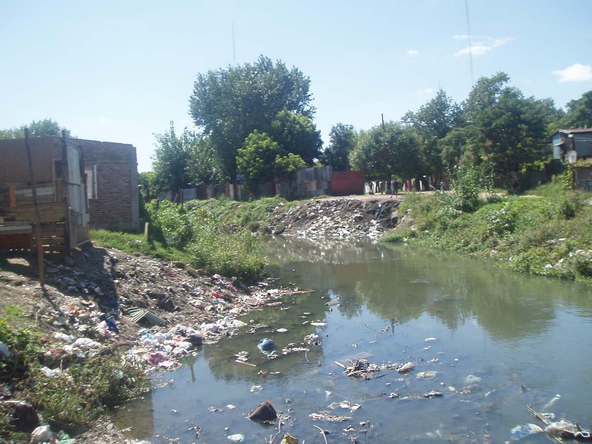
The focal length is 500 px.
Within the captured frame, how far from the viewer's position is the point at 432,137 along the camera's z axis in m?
44.0

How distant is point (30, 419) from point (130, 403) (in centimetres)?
152

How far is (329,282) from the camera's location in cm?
1466

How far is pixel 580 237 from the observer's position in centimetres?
1358

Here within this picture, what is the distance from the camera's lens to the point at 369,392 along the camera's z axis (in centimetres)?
635

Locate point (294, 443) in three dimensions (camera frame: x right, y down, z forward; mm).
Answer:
(-20, 2274, 5117)

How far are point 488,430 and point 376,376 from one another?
184cm

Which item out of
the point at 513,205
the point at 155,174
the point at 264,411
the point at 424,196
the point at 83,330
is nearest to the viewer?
the point at 264,411

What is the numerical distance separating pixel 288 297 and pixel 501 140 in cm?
2075

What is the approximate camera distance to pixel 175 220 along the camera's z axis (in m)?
15.6

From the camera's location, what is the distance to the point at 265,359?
306 inches

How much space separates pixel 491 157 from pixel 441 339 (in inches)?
885

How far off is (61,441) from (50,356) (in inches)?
49.3

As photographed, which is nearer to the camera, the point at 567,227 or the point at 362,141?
the point at 567,227

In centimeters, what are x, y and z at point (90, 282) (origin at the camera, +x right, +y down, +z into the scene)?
(-379, 112, 916)

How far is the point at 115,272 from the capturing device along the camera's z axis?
402 inches

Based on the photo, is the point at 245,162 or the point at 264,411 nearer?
the point at 264,411

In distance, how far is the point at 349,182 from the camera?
117ft

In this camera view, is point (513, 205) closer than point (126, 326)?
No

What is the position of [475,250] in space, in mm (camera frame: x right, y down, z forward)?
(6691, 1066, 18531)

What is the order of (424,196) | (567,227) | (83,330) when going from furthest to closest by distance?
(424,196), (567,227), (83,330)

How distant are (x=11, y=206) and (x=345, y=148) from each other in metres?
38.0

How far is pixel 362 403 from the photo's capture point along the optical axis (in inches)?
237
